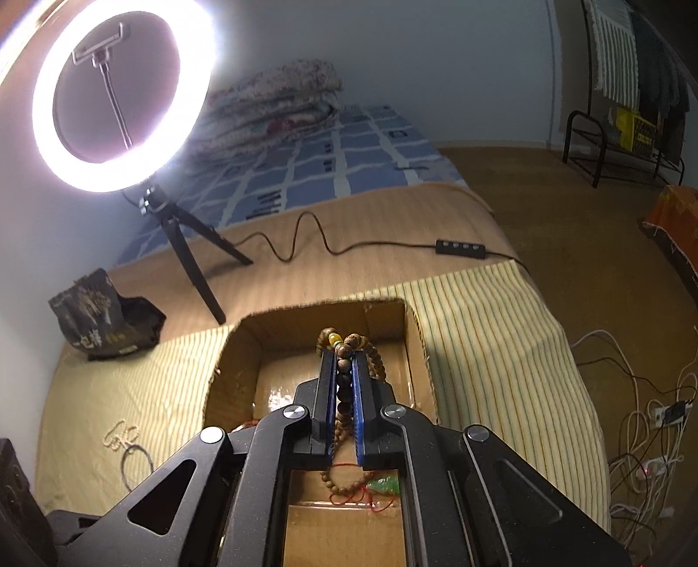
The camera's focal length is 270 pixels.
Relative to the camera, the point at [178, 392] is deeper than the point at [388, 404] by 19 centimeters.
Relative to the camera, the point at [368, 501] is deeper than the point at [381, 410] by 9 centimeters.
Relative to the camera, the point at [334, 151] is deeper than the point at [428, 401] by 56 centimeters.
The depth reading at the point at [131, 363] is 32 centimeters.
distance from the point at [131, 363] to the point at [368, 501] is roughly 39 centimeters
